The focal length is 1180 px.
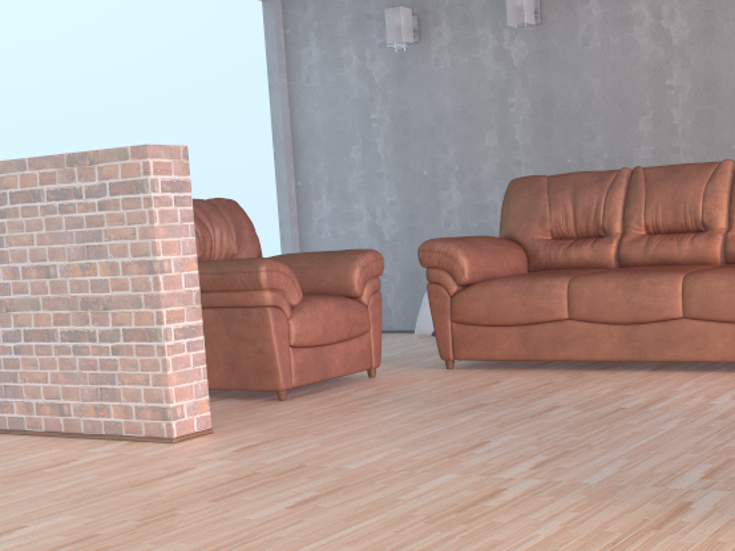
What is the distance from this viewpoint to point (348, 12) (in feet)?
26.7

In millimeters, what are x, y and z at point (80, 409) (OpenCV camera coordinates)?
(-1071, 508, 4527)

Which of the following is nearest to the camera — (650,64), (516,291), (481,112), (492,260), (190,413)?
(190,413)

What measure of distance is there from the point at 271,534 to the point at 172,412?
1.50m

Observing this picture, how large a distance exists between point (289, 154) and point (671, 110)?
282cm

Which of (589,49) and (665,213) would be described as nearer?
(665,213)

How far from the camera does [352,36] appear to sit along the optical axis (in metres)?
8.12

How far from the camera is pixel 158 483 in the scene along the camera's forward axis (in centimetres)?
357

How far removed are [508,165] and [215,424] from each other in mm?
3480

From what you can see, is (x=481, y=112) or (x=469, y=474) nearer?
(x=469, y=474)

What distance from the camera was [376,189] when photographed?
8.10 m

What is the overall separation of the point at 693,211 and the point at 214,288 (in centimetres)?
238

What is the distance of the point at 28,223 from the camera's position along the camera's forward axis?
15.1 feet

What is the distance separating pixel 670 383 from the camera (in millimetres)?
4862

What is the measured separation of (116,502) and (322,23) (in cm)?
546

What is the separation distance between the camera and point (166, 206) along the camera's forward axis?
4291 millimetres

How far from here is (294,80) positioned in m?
8.43

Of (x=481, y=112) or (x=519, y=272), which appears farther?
(x=481, y=112)

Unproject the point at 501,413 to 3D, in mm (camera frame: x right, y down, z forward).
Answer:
(505, 520, 4394)

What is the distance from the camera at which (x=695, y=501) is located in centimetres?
284

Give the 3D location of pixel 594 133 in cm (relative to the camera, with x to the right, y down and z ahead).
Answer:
(139, -87, 716)

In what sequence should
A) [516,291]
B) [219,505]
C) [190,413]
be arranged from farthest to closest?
[516,291], [190,413], [219,505]

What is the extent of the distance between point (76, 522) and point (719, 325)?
9.84 ft
